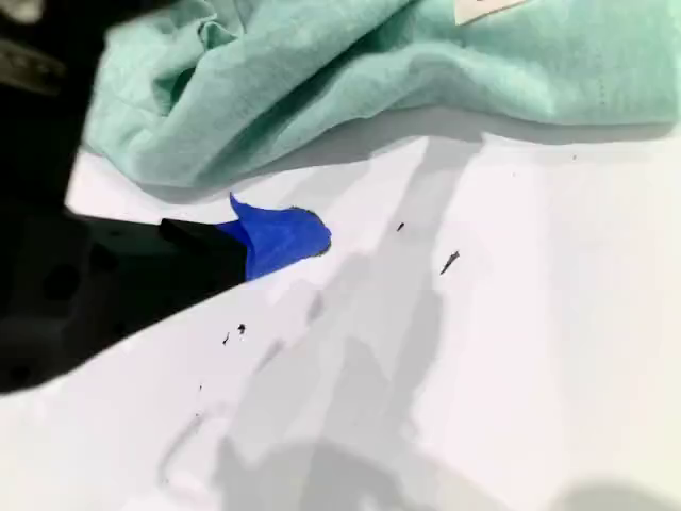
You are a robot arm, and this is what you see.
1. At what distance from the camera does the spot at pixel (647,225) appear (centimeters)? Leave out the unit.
14.4
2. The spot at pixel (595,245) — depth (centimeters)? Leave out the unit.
14.7
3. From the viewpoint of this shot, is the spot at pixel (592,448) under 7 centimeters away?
No
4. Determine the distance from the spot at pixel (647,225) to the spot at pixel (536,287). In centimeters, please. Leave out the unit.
3.9
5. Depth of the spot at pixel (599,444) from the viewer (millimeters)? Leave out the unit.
126
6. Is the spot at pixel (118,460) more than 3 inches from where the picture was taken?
Yes
